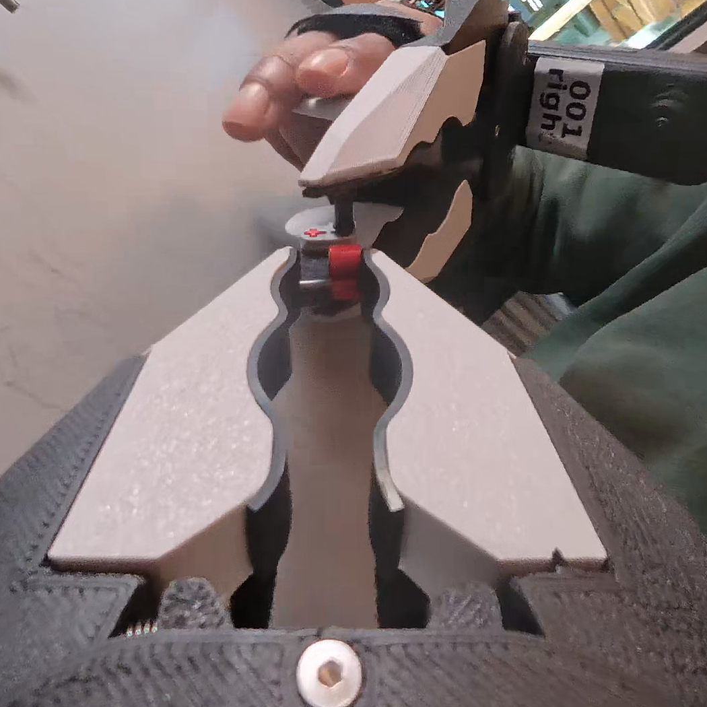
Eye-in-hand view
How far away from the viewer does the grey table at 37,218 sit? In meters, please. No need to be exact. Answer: 0.17 m
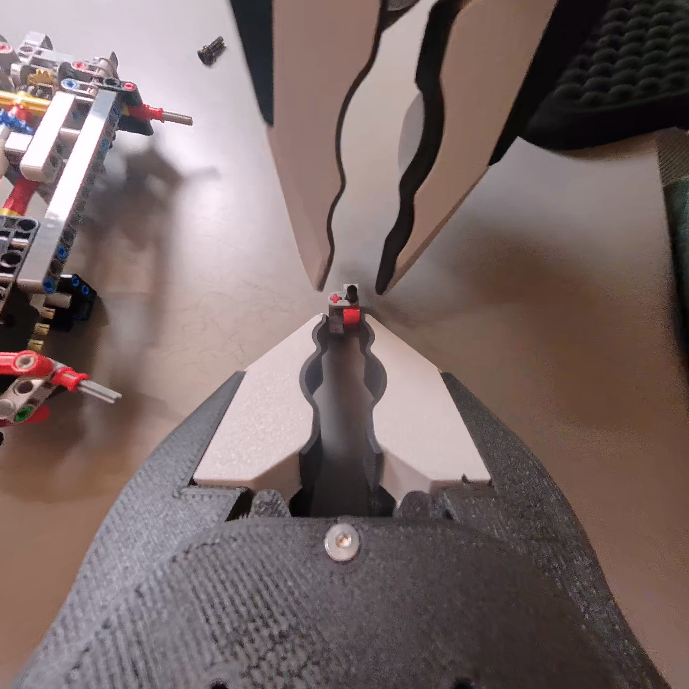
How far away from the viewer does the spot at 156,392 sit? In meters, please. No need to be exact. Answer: 0.14 m
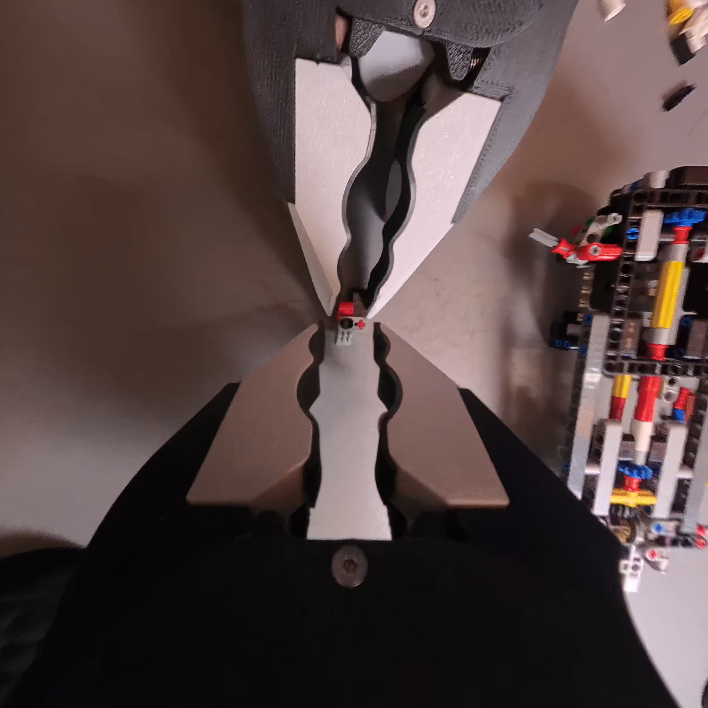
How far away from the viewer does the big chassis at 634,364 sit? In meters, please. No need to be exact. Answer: 0.15 m
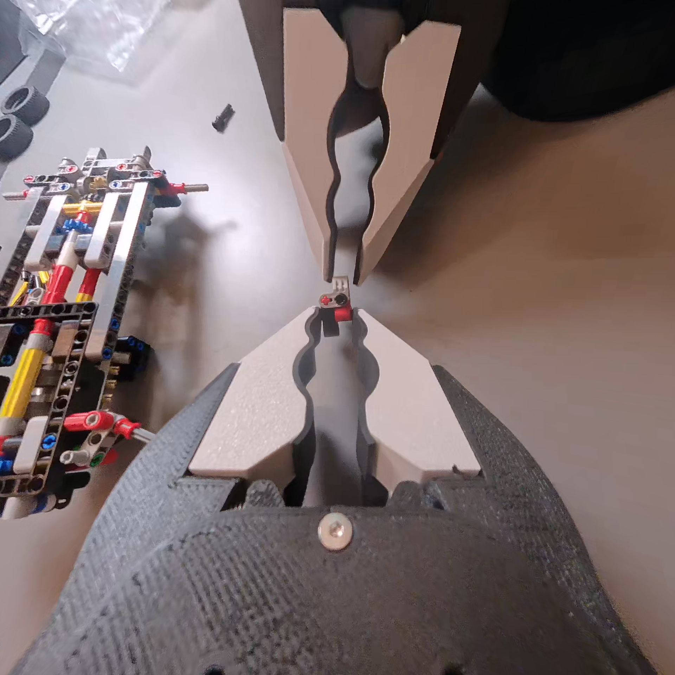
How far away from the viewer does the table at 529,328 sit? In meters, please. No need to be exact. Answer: 0.14 m
